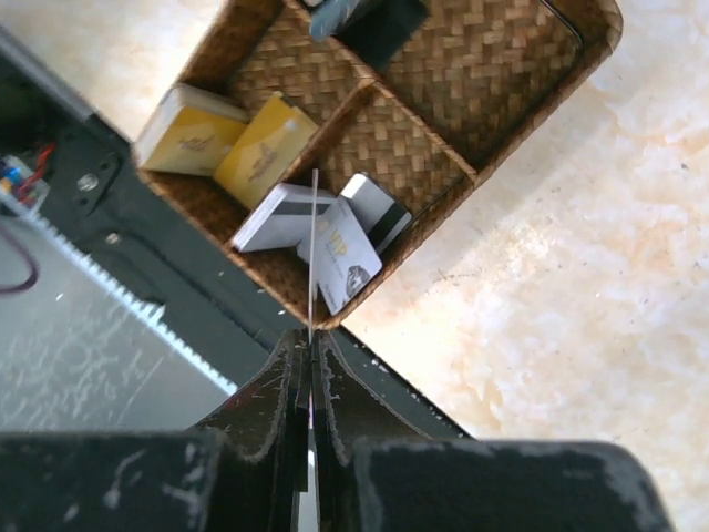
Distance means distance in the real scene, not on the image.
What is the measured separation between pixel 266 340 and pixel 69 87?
283 mm

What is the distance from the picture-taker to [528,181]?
36.6 centimetres

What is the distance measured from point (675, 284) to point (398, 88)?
25.3 cm

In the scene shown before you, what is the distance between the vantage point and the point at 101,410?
1.590 feet

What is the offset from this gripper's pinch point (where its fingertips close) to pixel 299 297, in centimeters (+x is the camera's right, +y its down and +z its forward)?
(-2.8, 0.2, 21.3)

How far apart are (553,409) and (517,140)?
244 mm

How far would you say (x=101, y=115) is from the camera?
408 mm

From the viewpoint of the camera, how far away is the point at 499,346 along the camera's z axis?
1.331 feet

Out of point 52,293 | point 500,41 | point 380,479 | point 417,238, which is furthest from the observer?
point 52,293

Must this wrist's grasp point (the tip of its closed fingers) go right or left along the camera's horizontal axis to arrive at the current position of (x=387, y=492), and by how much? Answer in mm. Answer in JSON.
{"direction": "right", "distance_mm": 17}

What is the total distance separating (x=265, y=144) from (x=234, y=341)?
0.18m

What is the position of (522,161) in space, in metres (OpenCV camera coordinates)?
(0.123, -0.077, 0.363)

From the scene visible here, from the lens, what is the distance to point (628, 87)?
1.113ft

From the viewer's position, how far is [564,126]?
352mm

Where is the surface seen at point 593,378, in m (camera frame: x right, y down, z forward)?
(0.193, 0.092, 0.401)

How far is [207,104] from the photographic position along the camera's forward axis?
326 mm

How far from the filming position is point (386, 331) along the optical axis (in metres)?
0.42

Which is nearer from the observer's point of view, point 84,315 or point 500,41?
point 500,41

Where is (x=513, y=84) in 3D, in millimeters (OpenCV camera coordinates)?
(112, -128, 348)

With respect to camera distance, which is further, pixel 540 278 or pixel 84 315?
pixel 84 315

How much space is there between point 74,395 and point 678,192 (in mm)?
575

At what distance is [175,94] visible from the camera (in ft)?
0.99

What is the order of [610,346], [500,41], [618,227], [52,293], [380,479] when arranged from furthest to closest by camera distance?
[52,293] > [610,346] > [618,227] > [500,41] > [380,479]

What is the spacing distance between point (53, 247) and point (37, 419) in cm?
20.8

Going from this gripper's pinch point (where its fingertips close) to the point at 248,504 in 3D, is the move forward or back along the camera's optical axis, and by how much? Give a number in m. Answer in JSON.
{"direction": "back", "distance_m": 0.103}

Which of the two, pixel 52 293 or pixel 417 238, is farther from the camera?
pixel 52 293

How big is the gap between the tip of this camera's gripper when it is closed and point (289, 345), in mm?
28
